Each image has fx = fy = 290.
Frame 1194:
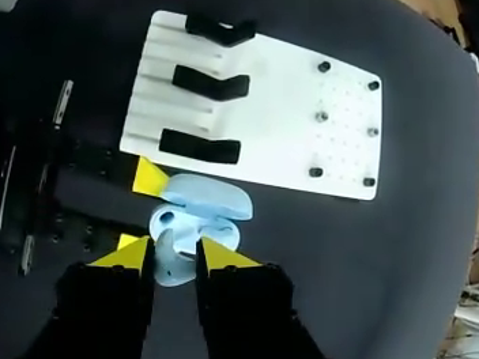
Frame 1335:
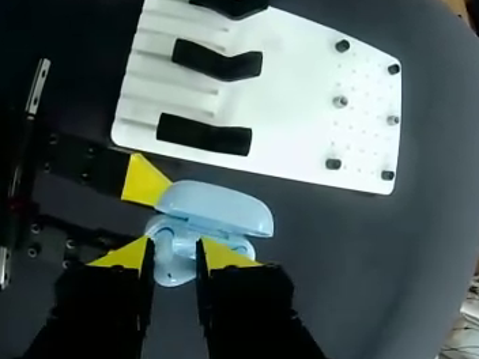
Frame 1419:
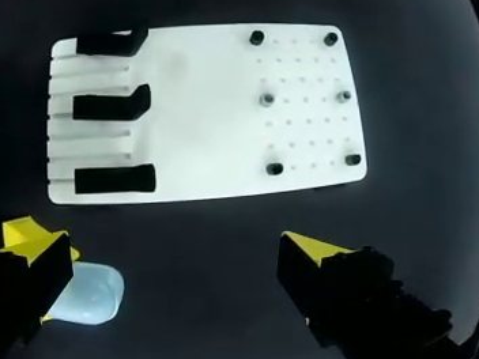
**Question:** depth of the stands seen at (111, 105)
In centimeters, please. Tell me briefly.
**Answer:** About 20.6 cm from the camera.

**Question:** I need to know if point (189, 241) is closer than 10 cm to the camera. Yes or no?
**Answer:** no

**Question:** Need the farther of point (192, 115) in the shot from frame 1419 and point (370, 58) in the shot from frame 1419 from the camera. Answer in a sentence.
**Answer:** The more distant is point (370, 58) in the shot from frame 1419.

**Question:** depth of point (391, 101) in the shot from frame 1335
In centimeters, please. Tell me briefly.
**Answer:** Around 29.2 cm.

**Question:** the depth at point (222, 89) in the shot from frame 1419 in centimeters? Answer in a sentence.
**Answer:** I'd say 24.2 cm.

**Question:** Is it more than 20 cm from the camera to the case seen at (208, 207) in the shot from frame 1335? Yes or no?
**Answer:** no

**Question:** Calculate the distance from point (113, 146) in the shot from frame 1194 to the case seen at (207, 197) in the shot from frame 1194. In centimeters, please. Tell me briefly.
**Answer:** Best guess: 15.2 cm.

